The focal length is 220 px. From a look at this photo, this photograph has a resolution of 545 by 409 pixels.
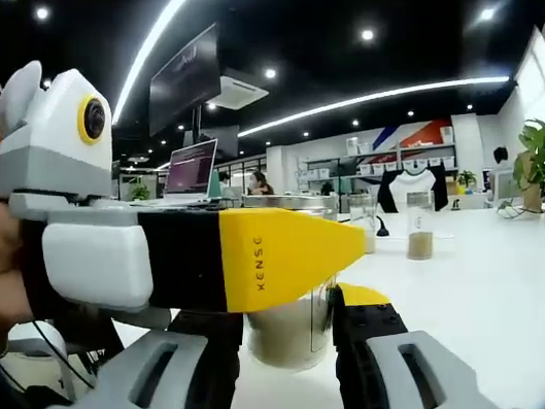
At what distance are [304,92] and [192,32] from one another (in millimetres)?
2498

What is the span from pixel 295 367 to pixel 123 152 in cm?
666.4

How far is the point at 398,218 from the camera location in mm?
824

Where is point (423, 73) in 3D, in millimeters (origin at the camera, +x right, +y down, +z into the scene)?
(2660, -2283, 2630)

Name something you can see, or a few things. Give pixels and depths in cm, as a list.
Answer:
- laptop (190, 168): 89.2 cm

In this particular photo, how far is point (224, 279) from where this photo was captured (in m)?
0.06

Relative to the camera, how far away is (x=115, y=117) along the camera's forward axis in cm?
325.9

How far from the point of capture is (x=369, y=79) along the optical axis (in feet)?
10.47

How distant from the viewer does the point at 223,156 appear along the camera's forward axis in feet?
6.73

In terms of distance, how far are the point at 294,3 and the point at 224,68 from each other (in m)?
1.36

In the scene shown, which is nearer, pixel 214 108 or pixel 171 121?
pixel 171 121

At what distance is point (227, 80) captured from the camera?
2687 millimetres

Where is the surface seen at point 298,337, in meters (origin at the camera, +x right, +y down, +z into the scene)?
(0.010, 0.060, 0.084)

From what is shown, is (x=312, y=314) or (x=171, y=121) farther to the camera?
(x=171, y=121)

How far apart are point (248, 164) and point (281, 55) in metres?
3.66

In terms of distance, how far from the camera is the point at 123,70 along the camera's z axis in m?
2.26

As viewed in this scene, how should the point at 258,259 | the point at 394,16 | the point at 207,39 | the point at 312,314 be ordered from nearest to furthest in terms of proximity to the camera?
the point at 258,259 → the point at 312,314 → the point at 207,39 → the point at 394,16

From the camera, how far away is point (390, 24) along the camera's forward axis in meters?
1.70
